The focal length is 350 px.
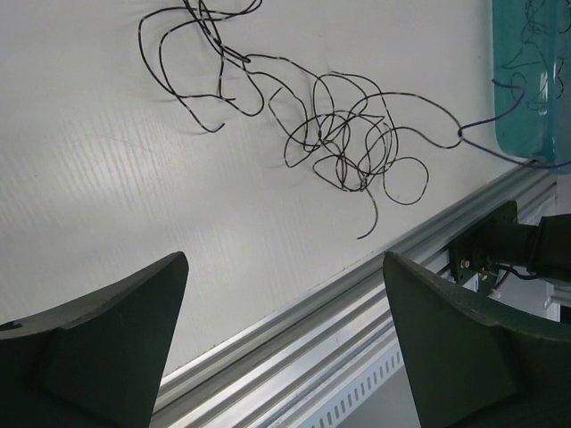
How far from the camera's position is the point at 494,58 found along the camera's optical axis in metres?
0.488

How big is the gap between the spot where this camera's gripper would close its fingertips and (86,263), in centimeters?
14.3

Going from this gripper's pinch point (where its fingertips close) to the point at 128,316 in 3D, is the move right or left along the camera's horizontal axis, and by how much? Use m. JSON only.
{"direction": "left", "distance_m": 0.039}

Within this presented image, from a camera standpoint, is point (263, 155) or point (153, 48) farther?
point (263, 155)

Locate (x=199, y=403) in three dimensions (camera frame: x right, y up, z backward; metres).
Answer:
(-0.063, -0.148, -0.285)

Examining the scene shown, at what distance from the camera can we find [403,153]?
39.8 centimetres

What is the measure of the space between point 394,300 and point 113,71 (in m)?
0.214

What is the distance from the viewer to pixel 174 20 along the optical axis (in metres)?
0.238

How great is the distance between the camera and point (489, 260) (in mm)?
513

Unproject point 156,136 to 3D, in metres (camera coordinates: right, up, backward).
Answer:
(-0.083, 0.059, -0.241)

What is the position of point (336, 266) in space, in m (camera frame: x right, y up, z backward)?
(0.062, -0.045, -0.357)

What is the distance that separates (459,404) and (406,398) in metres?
0.458

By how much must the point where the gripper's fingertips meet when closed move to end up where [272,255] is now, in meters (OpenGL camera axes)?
(-0.002, -0.012, -0.159)

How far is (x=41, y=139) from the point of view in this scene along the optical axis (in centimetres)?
20.5

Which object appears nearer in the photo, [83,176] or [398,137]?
[83,176]

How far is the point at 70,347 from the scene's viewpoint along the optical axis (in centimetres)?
7.2

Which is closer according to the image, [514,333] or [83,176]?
[514,333]

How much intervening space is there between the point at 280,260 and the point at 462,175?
0.325 metres

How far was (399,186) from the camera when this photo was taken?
0.401m

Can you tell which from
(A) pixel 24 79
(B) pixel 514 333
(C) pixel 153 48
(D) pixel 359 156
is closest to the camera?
(B) pixel 514 333

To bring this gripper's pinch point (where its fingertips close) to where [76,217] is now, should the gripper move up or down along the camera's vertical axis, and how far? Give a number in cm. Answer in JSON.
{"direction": "up", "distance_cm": 2.1}

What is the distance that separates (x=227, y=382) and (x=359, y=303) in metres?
0.167

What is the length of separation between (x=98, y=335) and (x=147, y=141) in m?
0.182

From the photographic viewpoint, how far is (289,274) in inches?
12.70

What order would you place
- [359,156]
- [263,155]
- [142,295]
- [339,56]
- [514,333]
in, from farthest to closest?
[359,156], [339,56], [263,155], [142,295], [514,333]

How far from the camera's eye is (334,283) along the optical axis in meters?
0.360

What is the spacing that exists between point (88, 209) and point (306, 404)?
0.281m
